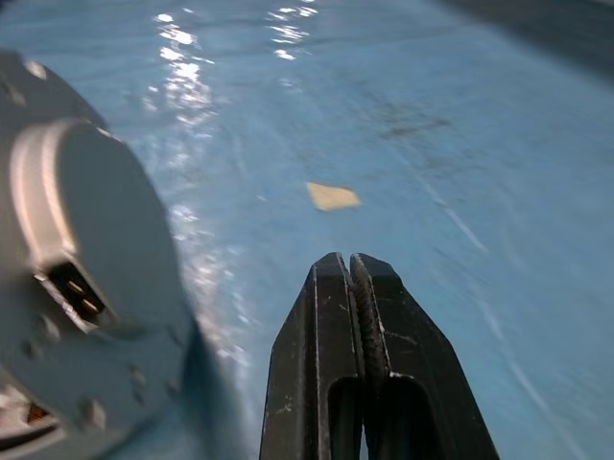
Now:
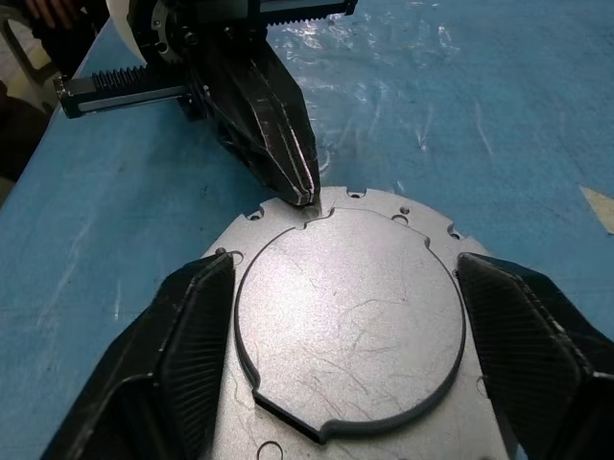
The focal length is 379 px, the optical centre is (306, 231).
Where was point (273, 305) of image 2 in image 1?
out of view
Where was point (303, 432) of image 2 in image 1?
moved
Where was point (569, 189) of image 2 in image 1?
[298, 185]
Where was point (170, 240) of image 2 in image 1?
out of view
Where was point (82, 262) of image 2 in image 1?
out of view
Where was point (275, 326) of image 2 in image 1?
out of view
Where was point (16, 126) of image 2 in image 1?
out of view
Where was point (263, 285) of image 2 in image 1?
out of view
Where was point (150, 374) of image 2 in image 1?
on the gripper
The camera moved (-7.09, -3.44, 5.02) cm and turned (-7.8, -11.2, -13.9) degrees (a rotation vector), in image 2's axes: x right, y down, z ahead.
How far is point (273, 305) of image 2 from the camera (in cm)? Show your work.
In image 1: out of view, so can't triangulate
Estimated depth ~ 9.0 cm
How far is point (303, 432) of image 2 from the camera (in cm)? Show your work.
In image 1: it moved, so can't triangulate
Estimated depth ~ 7.4 cm
